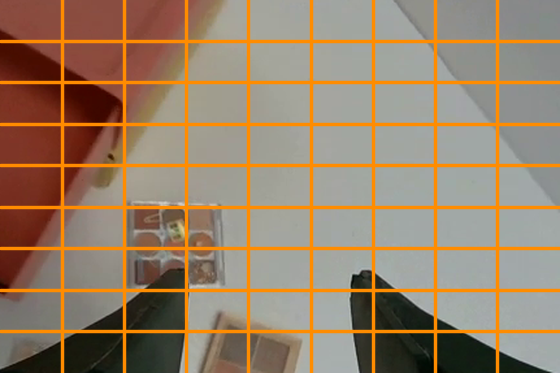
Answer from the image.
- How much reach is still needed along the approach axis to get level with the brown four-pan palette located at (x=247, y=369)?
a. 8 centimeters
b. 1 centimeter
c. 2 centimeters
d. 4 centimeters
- a.
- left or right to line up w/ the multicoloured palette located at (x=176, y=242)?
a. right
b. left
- b.
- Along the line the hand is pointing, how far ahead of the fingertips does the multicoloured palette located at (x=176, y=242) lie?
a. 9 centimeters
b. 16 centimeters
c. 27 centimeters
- b.
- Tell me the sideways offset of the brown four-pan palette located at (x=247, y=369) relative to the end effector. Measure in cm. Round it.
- 2 centimeters to the left
